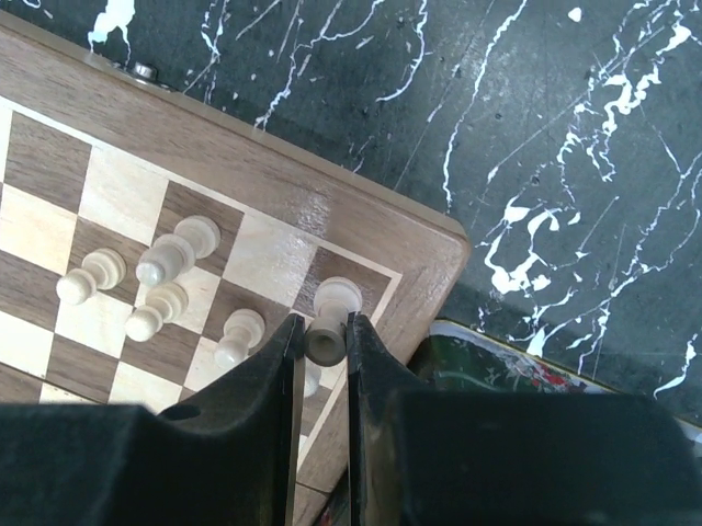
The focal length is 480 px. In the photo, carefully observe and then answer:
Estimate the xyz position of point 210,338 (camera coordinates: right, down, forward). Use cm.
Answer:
(-6.0, 3.2, 20.2)

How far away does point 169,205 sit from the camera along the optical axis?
0.18 meters

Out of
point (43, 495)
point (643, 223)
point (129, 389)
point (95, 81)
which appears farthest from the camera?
point (129, 389)

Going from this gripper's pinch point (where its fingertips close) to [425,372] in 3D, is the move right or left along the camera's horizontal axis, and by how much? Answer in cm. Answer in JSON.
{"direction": "right", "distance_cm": 3.7}

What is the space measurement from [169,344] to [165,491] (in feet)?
0.58

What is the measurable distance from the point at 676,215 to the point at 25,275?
26.9 centimetres

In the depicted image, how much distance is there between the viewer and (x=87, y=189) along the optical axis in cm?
18.1

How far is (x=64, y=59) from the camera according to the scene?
16.5cm

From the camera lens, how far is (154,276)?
14.5 centimetres

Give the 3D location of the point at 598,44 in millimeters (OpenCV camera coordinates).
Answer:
(88, -78, 169)

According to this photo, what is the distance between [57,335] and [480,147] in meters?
0.20

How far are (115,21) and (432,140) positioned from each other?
0.426ft

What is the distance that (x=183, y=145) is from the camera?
0.564 ft

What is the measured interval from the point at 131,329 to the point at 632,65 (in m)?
0.20

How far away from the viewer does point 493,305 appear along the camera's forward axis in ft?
0.69

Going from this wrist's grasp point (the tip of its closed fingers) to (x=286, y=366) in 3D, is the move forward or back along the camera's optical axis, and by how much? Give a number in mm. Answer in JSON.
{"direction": "back", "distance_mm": 50}

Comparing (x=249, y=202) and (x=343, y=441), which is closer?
(x=249, y=202)

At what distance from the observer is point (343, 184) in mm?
173

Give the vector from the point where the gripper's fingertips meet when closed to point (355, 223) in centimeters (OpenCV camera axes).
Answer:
(1.0, -3.4, 2.8)

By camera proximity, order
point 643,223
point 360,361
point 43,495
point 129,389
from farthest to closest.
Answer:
point 129,389 → point 643,223 → point 360,361 → point 43,495

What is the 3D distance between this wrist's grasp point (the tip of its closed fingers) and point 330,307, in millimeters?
6

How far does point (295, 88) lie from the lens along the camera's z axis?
184 mm

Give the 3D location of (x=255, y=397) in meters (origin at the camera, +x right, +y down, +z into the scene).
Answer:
(-0.016, 0.023, 0.080)

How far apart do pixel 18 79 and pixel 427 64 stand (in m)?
0.15

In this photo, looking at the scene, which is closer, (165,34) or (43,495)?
(43,495)

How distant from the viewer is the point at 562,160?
0.609ft

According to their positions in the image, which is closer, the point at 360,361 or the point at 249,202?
the point at 360,361
